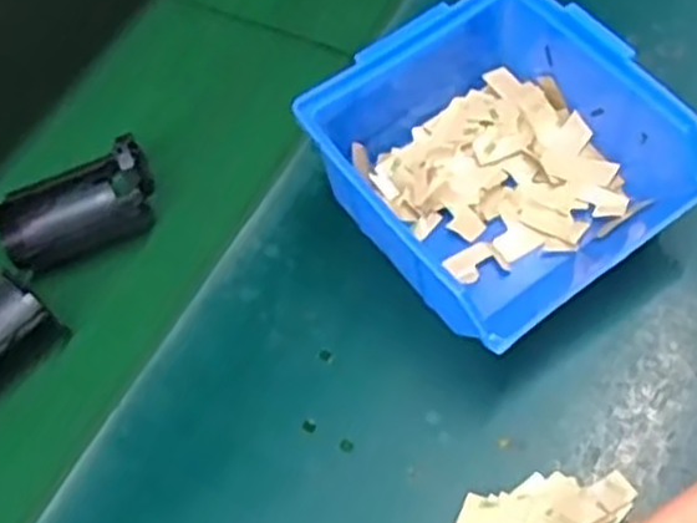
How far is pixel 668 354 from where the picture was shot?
37.9 centimetres

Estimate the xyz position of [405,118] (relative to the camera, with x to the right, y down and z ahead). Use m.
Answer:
(0.027, -0.068, 0.444)

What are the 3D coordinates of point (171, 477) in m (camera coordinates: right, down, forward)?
(-0.069, 0.085, 0.378)

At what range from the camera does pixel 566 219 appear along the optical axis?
40.7 centimetres

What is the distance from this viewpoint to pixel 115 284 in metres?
0.46

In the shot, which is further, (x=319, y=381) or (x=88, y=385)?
(x=88, y=385)

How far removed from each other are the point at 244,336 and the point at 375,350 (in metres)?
0.06

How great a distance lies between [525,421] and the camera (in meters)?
0.37

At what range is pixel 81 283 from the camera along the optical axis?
17.97 inches

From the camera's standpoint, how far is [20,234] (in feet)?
1.51

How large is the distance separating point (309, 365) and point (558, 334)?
10.7 centimetres

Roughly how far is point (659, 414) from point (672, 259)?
0.239 ft

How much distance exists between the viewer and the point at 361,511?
1.189 ft

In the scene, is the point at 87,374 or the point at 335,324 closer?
the point at 335,324

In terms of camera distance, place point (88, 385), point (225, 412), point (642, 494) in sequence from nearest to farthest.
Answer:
point (642, 494) < point (225, 412) < point (88, 385)

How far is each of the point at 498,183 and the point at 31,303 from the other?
0.677 feet

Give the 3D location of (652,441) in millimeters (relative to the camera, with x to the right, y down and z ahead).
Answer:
(121, 72, 362)

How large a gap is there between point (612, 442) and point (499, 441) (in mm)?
45

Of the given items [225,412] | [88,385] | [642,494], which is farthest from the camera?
[88,385]

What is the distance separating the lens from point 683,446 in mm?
359

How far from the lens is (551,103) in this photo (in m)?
0.43

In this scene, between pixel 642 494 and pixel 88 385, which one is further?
pixel 88 385

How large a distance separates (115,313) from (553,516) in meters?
0.23
